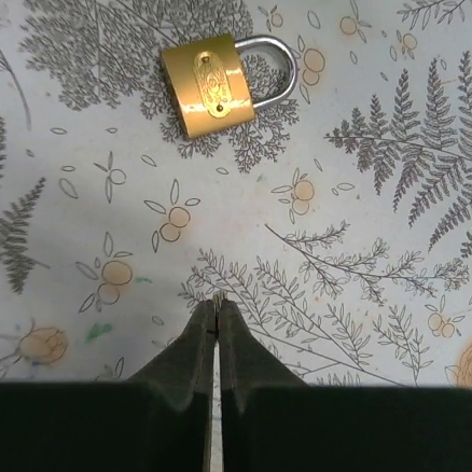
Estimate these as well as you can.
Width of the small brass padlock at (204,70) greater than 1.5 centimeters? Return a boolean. true
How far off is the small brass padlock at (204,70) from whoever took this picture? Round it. 17 centimeters
